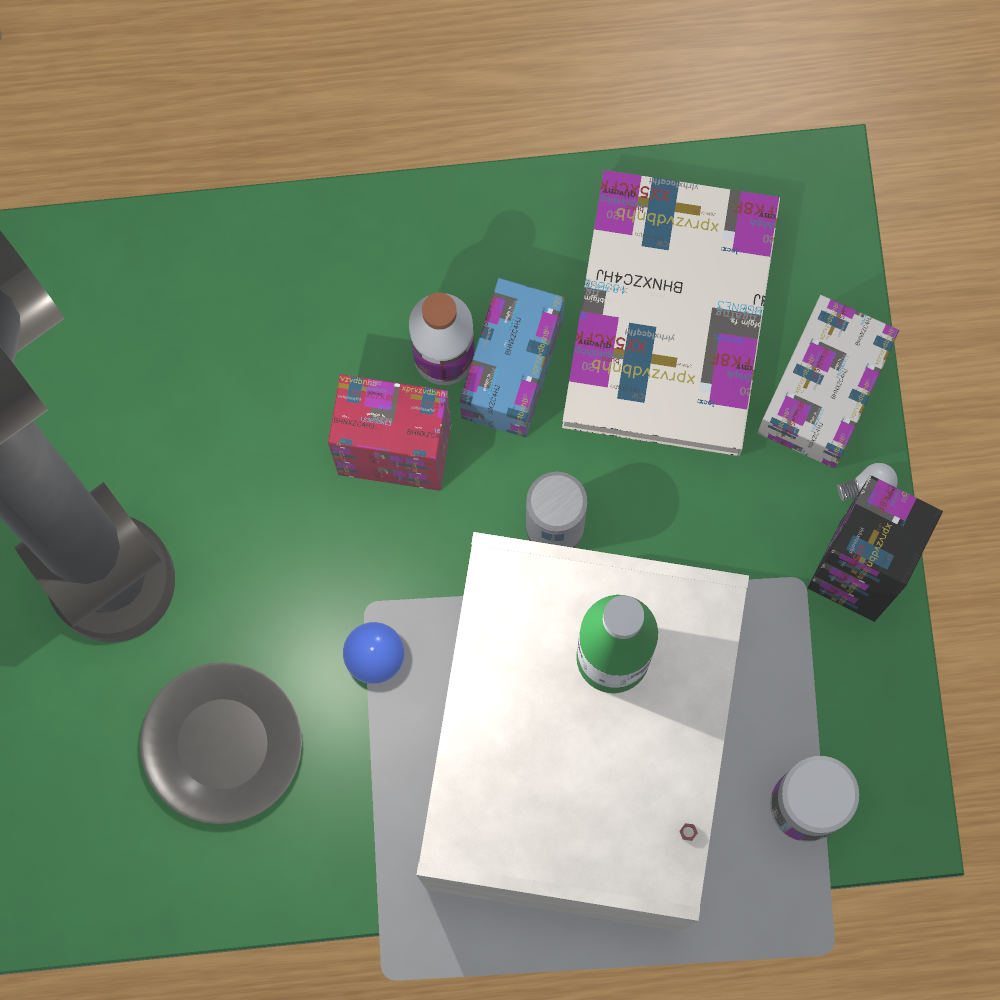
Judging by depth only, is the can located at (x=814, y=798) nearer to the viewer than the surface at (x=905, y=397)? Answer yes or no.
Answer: yes
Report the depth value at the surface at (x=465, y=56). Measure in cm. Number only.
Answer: 344
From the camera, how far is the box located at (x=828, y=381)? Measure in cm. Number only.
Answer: 250
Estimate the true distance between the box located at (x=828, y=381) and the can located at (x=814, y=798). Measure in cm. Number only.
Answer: 39
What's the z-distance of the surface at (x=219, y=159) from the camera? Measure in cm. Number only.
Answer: 342
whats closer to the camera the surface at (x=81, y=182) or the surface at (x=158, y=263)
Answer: surface at (x=158, y=263)
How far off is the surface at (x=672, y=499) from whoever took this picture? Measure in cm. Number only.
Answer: 254
